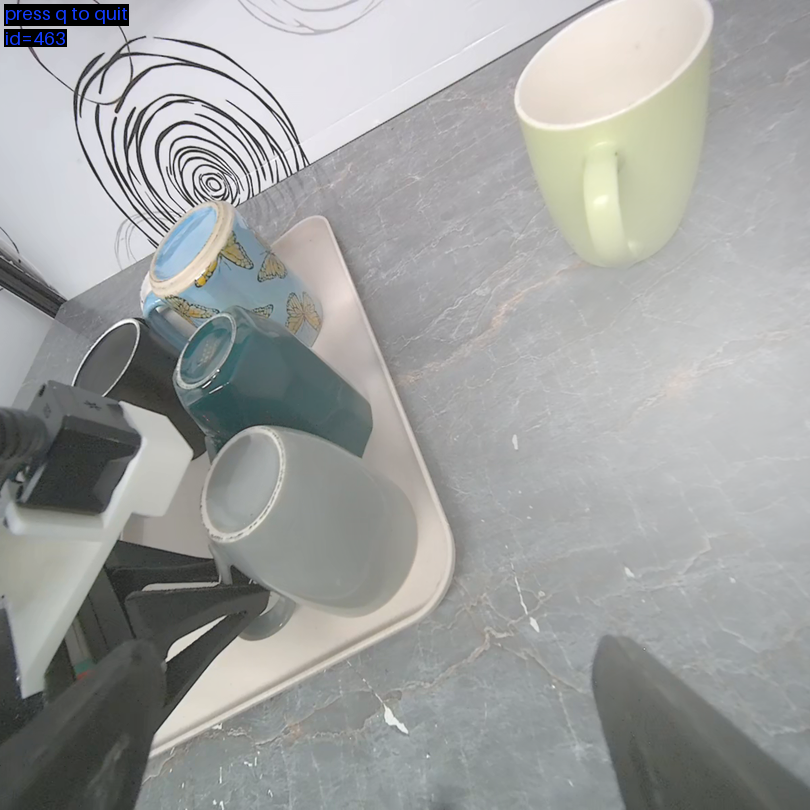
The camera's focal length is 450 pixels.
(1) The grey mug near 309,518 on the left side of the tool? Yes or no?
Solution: Yes
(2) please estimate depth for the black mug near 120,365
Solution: 33.9 centimeters
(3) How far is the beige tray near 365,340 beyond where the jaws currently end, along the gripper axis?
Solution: 27.7 centimeters
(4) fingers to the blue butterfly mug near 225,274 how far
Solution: 28.1 centimeters
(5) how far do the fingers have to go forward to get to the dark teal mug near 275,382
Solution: 16.2 centimeters
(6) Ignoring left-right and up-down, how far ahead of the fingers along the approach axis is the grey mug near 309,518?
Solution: 9.8 centimeters
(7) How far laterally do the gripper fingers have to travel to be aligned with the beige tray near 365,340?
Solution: Left: 0.3 centimeters
